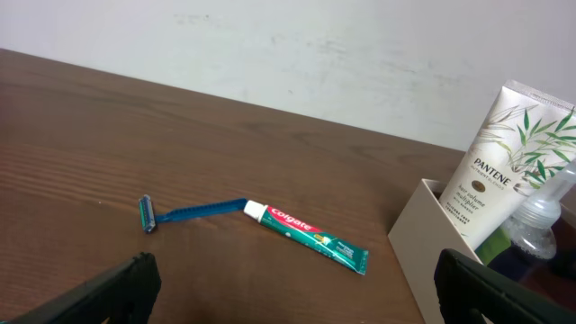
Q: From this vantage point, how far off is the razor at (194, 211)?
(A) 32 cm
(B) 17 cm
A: (A) 32 cm
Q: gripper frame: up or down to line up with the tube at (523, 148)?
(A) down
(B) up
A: (A) down
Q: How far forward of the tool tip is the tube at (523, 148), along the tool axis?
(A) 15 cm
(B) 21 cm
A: (A) 15 cm
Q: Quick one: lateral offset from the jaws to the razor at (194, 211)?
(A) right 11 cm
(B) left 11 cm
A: (B) left 11 cm
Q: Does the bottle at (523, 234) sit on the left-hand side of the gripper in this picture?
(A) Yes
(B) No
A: (B) No
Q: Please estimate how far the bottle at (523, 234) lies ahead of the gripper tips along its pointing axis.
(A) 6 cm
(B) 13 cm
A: (B) 13 cm
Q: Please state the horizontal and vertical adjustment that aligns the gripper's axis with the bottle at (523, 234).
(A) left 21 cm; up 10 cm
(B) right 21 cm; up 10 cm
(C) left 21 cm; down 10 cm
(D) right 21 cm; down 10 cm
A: (D) right 21 cm; down 10 cm
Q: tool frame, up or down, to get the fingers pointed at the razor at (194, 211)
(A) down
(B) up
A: (A) down
